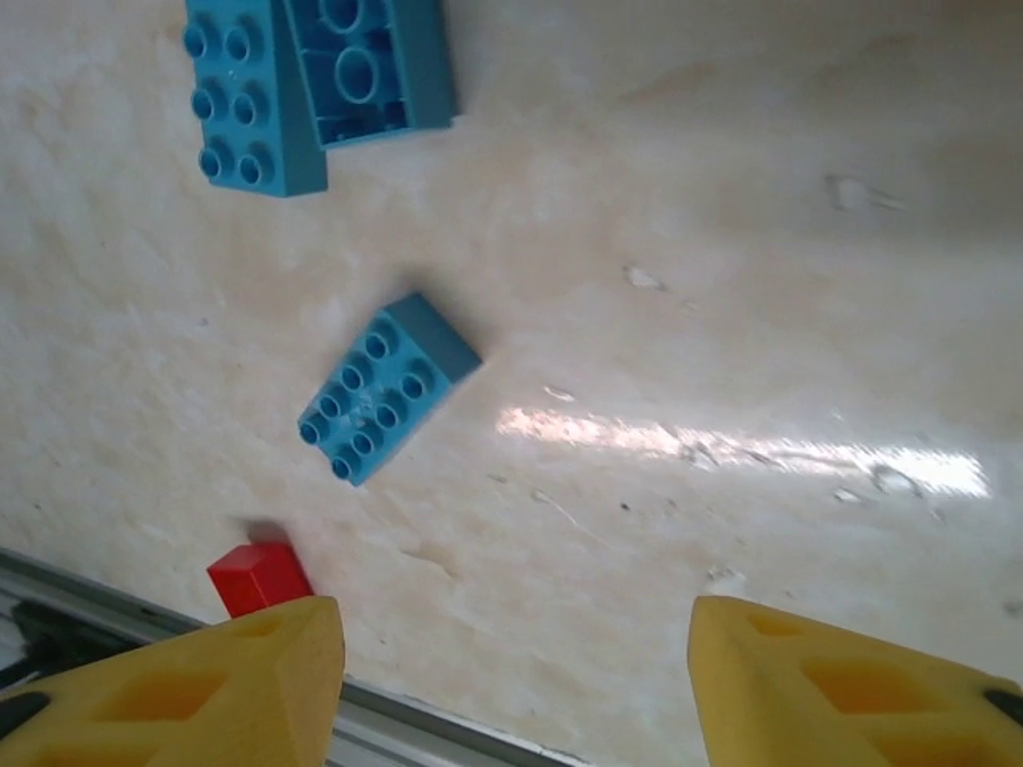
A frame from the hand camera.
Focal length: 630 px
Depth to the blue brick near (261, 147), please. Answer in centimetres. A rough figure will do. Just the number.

18

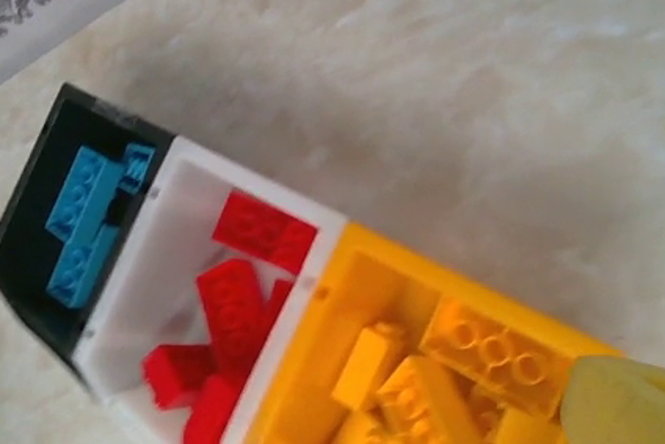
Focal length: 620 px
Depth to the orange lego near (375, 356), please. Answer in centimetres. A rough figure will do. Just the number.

30

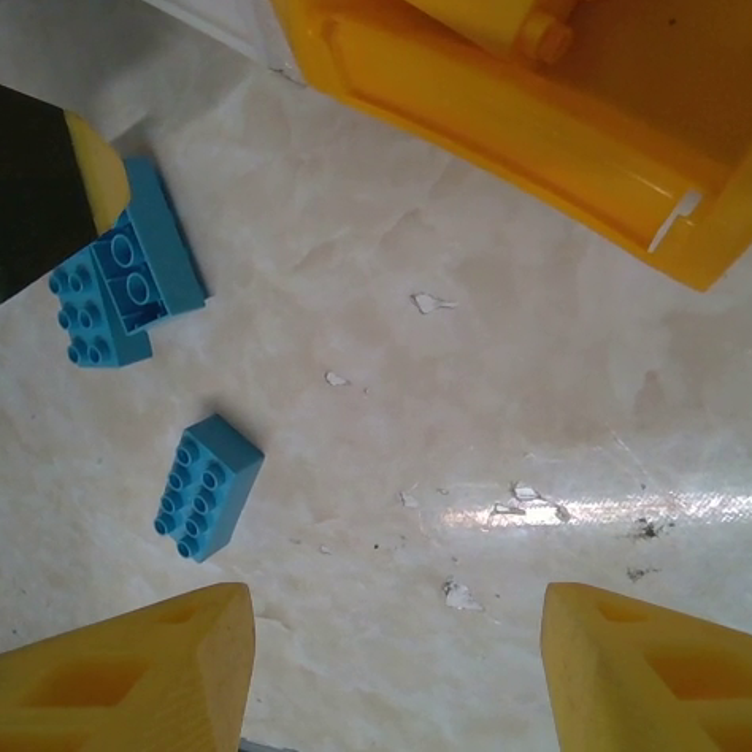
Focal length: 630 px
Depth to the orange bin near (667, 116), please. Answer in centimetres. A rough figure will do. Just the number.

16

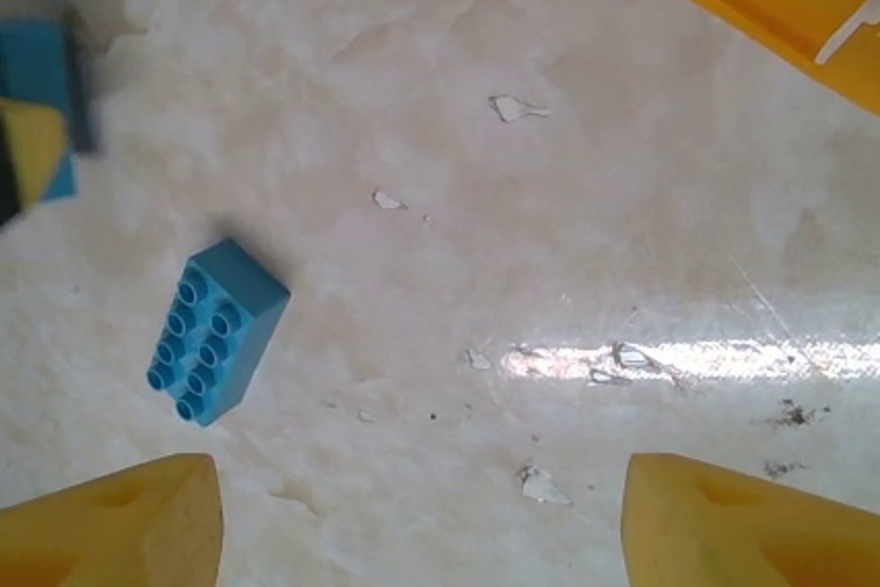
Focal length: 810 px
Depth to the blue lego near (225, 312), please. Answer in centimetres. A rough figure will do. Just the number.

26

